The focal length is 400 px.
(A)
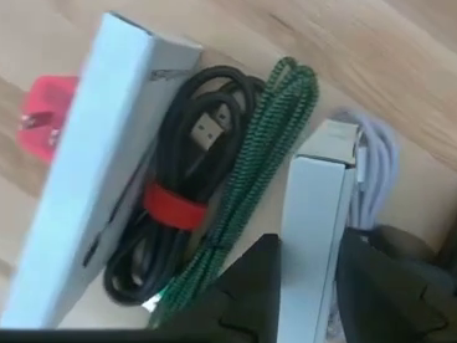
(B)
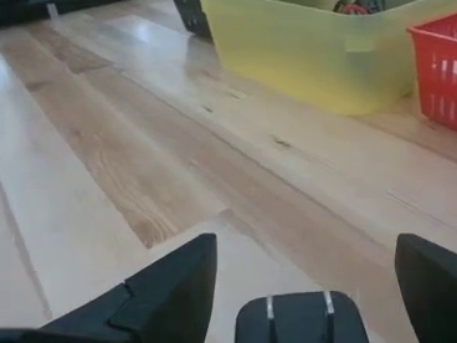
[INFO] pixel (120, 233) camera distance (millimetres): 199
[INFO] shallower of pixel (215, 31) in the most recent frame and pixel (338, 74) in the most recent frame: pixel (338, 74) in the most recent frame
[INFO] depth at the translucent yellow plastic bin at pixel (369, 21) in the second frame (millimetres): 220
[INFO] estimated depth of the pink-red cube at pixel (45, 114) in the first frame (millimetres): 173
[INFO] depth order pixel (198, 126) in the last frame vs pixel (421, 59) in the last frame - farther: pixel (198, 126) in the last frame
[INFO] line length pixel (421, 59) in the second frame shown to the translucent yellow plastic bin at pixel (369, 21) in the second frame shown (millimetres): 38
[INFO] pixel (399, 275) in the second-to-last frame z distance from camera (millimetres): 76
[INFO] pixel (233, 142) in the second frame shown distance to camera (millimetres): 258
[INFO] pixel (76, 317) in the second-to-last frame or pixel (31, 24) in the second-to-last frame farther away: pixel (76, 317) in the second-to-last frame
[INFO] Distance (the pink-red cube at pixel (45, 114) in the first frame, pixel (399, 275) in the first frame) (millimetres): 151
